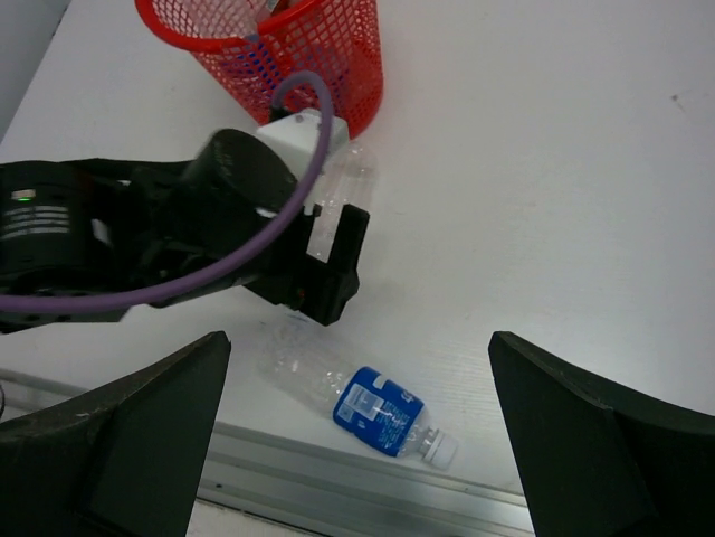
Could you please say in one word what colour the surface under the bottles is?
White
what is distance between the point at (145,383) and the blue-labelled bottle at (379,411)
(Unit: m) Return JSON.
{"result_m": 0.317}
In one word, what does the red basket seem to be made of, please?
Plastic
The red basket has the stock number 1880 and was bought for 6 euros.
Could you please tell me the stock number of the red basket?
The stock number of the red basket is 1880.
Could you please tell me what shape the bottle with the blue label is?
The bottle is roughly cylindrical and narrows towards its cap.
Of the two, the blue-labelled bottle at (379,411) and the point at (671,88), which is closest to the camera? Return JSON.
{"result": "blue-labelled bottle at (379,411)"}
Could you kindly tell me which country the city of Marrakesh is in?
Marrakesh is in Morocco.
